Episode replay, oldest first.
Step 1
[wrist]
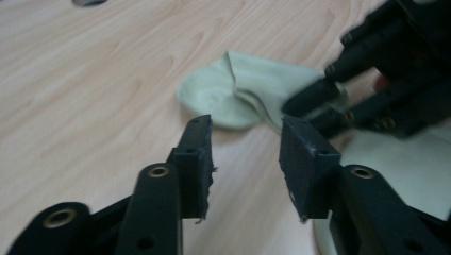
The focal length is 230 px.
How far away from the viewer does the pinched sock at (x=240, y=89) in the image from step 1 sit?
8.0 in
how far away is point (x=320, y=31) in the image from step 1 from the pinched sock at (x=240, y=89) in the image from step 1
5.4 in
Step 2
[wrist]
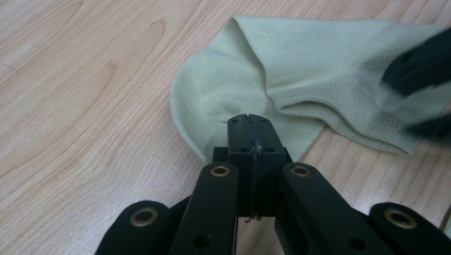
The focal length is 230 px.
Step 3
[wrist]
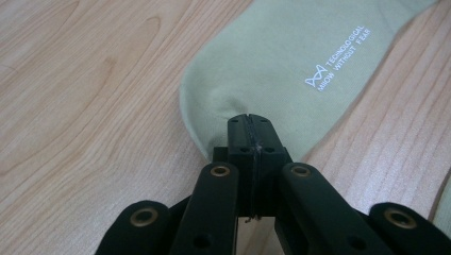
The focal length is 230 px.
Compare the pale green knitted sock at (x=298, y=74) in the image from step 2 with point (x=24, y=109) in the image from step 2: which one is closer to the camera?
The pale green knitted sock at (x=298, y=74) in the image from step 2
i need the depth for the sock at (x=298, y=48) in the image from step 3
4.6 in
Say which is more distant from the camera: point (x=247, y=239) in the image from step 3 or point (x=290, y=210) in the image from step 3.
Point (x=247, y=239) in the image from step 3
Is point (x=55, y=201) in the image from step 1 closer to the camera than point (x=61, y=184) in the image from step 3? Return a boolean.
False
